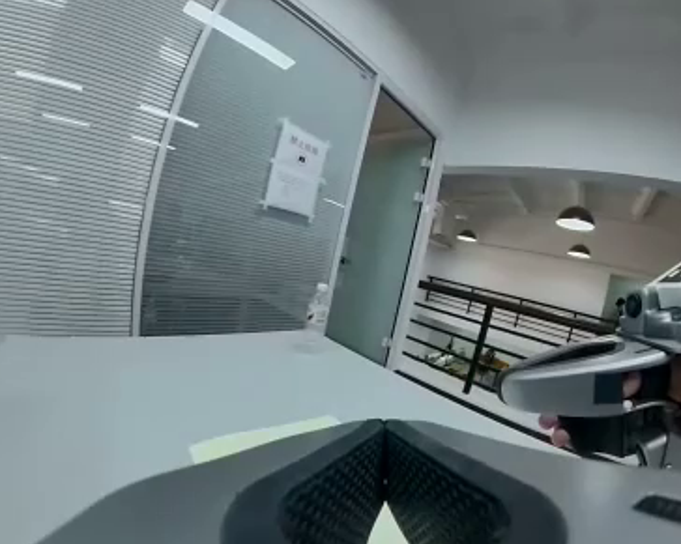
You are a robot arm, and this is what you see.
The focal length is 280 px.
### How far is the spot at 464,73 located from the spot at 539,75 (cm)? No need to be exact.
Approximately 80 cm.

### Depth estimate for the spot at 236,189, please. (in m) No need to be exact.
Approximately 1.34 m.

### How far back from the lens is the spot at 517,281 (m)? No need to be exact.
Approximately 4.34 m.

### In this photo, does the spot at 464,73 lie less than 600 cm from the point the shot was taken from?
Yes.

